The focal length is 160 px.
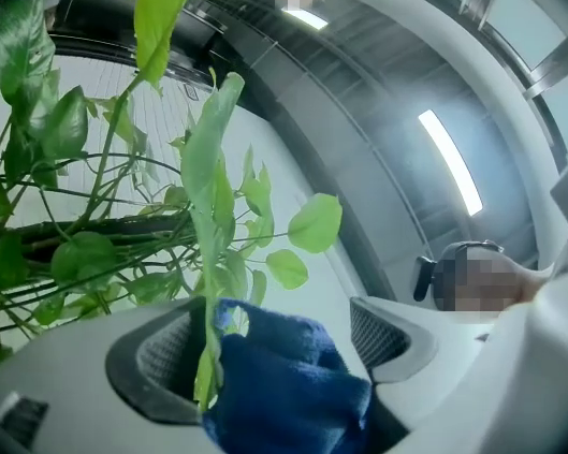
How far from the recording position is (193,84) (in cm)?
125.7

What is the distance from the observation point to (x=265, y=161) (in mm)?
1646

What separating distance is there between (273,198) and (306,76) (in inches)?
75.70

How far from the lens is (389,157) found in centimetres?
175.9

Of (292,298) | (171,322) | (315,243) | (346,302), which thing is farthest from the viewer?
(346,302)

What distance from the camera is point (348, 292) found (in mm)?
1678

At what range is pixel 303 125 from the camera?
6.423ft

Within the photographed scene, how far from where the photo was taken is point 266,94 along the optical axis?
221.8 centimetres

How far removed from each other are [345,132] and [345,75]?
108.0cm

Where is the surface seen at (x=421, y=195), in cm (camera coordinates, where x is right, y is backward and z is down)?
(172.0, -164.8, -37.6)

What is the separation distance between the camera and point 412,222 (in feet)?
5.123

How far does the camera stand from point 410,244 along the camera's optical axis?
1607 mm

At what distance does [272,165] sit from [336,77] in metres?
1.790

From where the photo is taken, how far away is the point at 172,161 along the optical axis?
0.784 metres

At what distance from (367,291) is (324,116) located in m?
2.535

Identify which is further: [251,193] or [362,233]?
[362,233]

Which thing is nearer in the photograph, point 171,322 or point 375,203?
point 171,322

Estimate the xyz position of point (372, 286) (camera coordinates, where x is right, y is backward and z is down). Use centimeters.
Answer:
(129.1, -214.6, 87.7)

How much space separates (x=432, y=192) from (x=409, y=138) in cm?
73.2

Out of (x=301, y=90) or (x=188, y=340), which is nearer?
(x=188, y=340)

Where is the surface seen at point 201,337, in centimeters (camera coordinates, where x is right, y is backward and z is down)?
(-5.8, -9.5, 7.9)

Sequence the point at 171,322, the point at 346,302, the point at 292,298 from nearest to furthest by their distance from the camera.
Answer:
the point at 171,322 < the point at 292,298 < the point at 346,302

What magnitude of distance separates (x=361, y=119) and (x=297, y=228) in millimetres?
2295
